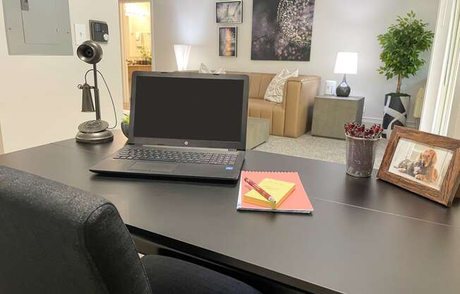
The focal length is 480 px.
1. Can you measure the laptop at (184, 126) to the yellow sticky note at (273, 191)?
approximately 0.41 m
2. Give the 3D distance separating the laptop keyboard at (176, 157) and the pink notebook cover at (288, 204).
approximately 0.39 m
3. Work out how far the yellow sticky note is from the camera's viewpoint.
approximately 1.11 m
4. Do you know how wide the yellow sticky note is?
approximately 0.07 m
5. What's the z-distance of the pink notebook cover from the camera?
approximately 1.07 m
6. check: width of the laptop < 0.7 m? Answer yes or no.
yes
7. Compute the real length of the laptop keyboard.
approximately 0.33 m
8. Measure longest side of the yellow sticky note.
approximately 0.12 m
